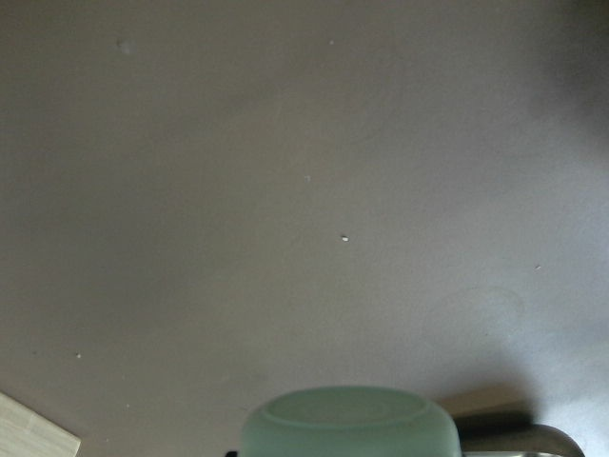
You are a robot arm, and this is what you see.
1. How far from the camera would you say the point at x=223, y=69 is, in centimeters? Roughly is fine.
19
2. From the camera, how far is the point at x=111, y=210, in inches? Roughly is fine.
9
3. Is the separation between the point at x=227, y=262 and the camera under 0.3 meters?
Yes
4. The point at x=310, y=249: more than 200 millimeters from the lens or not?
Yes
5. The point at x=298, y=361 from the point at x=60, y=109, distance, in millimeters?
217
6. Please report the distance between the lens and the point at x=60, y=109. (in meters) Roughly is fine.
0.19
